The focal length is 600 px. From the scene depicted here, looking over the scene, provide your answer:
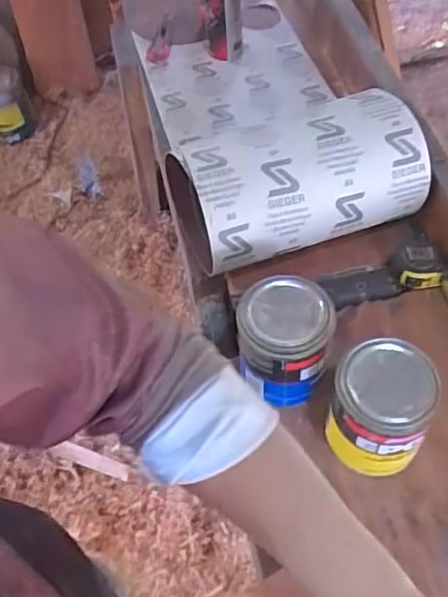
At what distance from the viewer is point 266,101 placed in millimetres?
1022

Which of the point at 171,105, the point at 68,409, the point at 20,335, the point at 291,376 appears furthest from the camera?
the point at 171,105

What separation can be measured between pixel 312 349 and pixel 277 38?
721mm

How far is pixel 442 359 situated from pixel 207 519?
0.659 meters

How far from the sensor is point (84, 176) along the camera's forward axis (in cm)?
182.2

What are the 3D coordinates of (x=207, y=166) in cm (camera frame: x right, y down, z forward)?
(-2.0, -16.2, 73.1)

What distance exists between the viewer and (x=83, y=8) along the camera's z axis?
73.40 inches

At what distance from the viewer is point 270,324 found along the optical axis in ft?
2.141

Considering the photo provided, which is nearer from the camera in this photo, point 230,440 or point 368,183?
point 230,440

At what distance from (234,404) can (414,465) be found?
0.367 m

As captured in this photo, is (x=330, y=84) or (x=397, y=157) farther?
(x=330, y=84)

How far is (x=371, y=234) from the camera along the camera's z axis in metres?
0.851

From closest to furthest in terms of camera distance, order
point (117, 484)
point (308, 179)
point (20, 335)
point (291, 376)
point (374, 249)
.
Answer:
point (20, 335) < point (291, 376) < point (308, 179) < point (374, 249) < point (117, 484)

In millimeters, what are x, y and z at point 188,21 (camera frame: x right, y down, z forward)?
(-65, -510, 1092)

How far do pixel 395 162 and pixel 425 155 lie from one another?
44 mm

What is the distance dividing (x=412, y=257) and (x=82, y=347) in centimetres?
55.5

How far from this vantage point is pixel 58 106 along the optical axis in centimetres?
184.2

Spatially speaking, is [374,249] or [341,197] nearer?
[341,197]

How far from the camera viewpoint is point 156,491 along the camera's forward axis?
4.217 feet

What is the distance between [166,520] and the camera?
4.089ft

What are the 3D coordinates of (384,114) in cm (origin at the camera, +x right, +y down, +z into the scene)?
(21.1, -24.2, 77.5)

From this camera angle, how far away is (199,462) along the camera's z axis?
385 millimetres

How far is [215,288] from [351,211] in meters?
0.216
